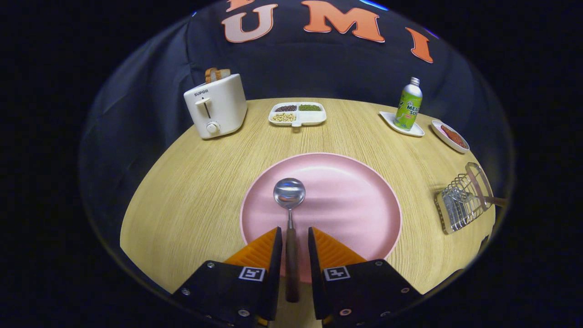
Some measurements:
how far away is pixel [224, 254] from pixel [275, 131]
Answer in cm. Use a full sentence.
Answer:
Between pixel [275, 131] and pixel [224, 254], the distance is 32.2 cm.
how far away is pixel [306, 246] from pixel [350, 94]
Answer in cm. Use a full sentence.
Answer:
Between pixel [350, 94] and pixel [306, 246], the distance is 70.8 cm.
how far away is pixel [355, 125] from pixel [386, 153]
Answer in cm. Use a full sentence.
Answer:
Between pixel [386, 153] and pixel [355, 125], the distance is 14.1 cm.
